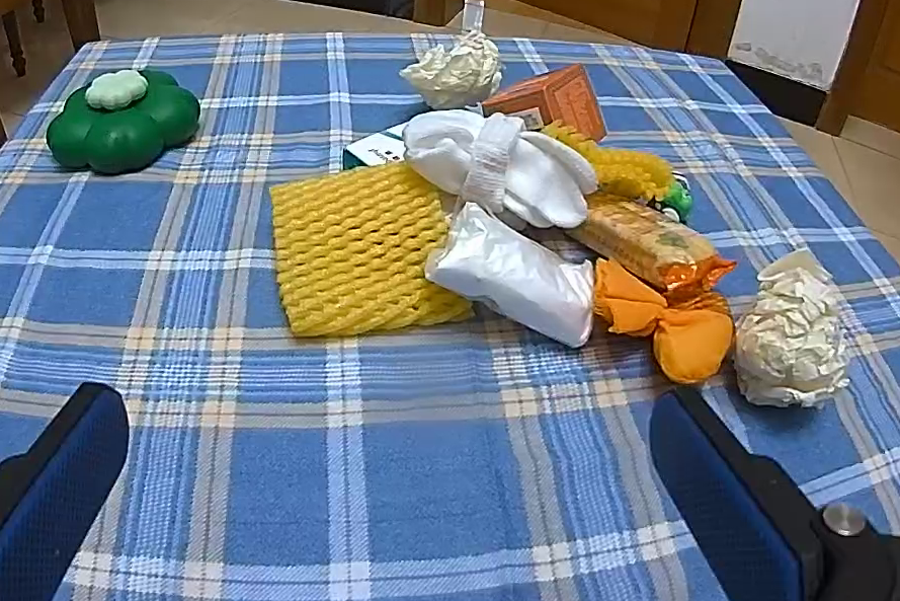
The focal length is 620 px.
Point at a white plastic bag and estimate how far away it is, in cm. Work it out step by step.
Position in the image: (488, 264)
Opposite edges: (447, 239), (592, 312)
Size in the image = √((592 − 447)² + (312 − 239)²) = 162 px
Actual size ≈ 6.5 cm
Depth = focal length × actual size ÷ size in the image = 620 × 6.5 ÷ 162 = 24.9 cm
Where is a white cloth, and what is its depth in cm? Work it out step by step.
Position in the image: (504, 167)
Opposite edges: (411, 120), (586, 206)
Size in the image = √((586 − 411)² + (206 − 120)²) = 195 px
Actual size ≈ 8.6 cm
Depth = focal length × actual size ÷ size in the image = 620 × 8.6 ÷ 195 = 27.3 cm
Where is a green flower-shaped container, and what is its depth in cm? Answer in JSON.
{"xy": [123, 140], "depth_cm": 32.4}
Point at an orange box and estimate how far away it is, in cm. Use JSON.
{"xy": [550, 98], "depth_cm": 31.0}
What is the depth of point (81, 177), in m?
0.330
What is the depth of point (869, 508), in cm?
17.6
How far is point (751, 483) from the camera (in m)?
0.073
